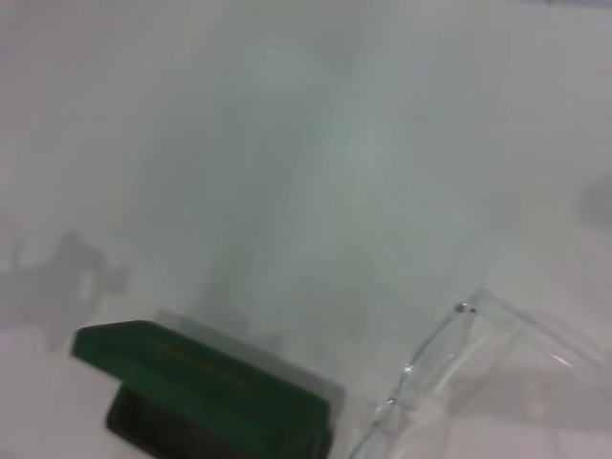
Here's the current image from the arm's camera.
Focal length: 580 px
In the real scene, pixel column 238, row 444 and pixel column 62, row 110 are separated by 40.3 centimetres, point to point.
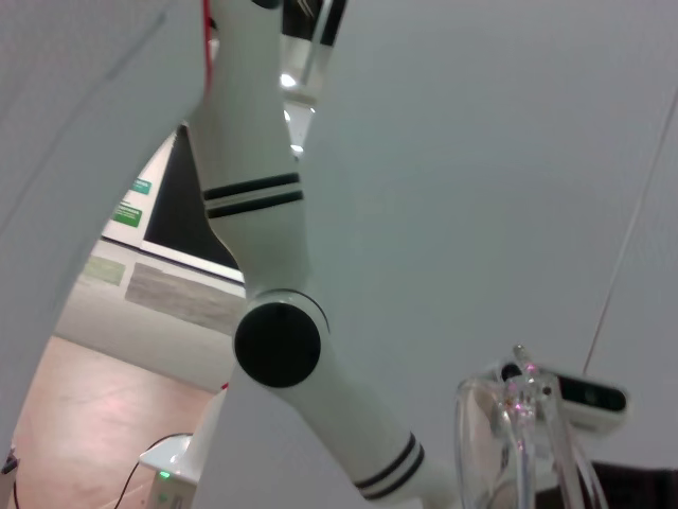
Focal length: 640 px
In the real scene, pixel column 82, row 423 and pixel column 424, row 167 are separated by 218.8 centimetres, point to point.
